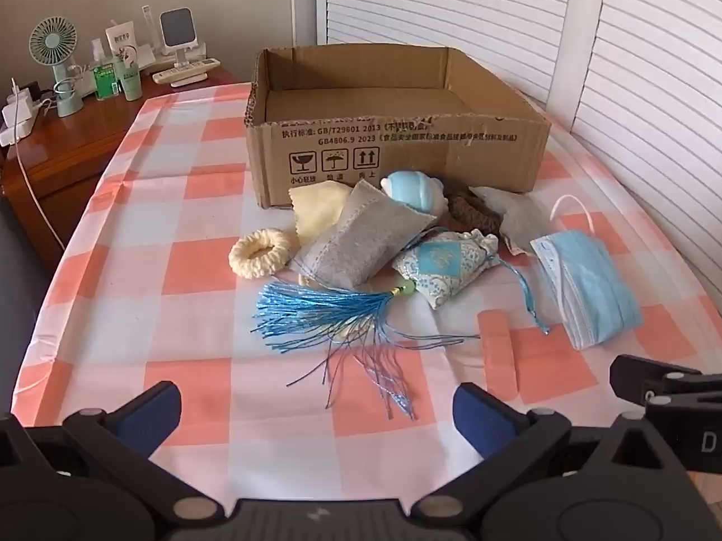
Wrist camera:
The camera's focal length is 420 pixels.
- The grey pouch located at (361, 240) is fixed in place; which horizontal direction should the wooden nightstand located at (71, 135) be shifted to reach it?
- Right.
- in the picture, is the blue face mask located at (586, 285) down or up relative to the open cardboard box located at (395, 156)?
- Down.
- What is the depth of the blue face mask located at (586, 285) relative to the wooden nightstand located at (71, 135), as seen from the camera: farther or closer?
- Closer.
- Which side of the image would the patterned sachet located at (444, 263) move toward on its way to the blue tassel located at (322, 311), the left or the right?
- Left.
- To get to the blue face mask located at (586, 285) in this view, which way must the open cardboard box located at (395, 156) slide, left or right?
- Right.
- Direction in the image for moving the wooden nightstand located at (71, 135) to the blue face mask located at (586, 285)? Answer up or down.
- Down.
